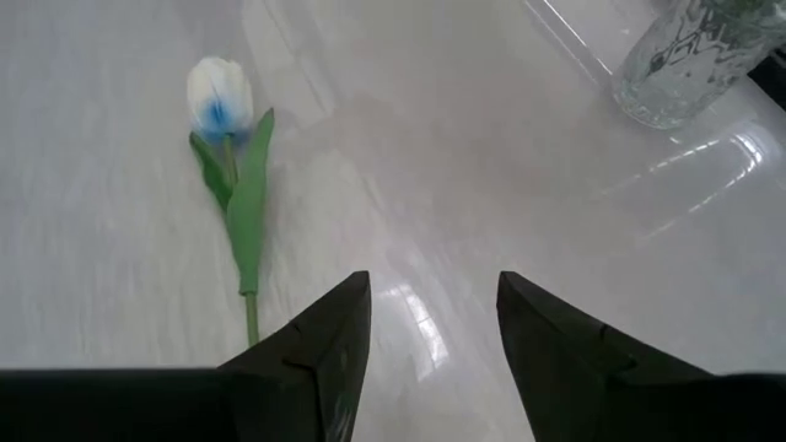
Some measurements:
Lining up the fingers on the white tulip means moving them 10.8 centimeters to the left and 3.4 centimeters up.
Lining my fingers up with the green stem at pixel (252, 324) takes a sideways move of 8.3 centimeters to the left.
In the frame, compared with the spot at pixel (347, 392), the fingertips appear higher.
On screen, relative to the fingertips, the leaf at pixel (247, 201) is higher.
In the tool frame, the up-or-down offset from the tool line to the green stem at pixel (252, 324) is 6.1 centimeters down.
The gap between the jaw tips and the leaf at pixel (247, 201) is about 13.4 centimeters.
